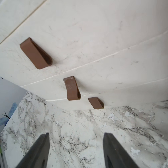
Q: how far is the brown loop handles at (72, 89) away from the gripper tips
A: 8.1 cm.
